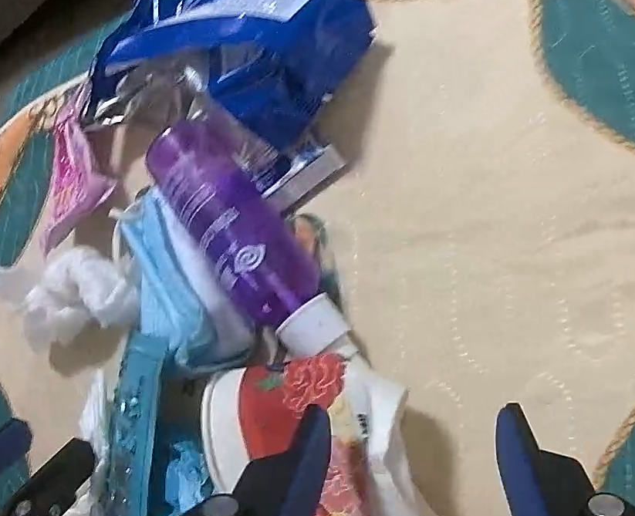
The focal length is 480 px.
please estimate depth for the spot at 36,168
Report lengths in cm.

29.3 cm

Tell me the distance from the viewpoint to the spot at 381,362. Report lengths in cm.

16.8 cm

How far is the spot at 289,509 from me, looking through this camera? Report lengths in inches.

3.1 in

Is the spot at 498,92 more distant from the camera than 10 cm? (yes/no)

yes

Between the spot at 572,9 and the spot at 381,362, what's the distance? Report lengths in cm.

17.5 cm

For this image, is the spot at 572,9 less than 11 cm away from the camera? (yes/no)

no

